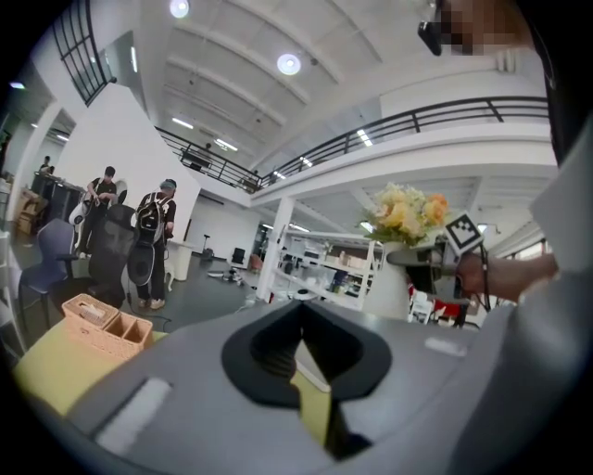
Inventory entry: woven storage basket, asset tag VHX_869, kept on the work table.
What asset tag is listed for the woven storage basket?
The woven storage basket's asset tag is VHX_869.
If I drew a straight line from the spot at (283,286) to the spot at (194,176), how long would it be? (Unit: m) Digits only.
4.22
dist the spot at (329,220) to the potted flower located at (408,211)? (Unit: m) Digits only.
4.79
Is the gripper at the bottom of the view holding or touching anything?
There is a yellow and white strip visible between its black jaws, but it's not clear whether they are gripping it.
depth of the potted flower located at (408,211)
(Unit: m) Digits only.
0.21
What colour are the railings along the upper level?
Black.
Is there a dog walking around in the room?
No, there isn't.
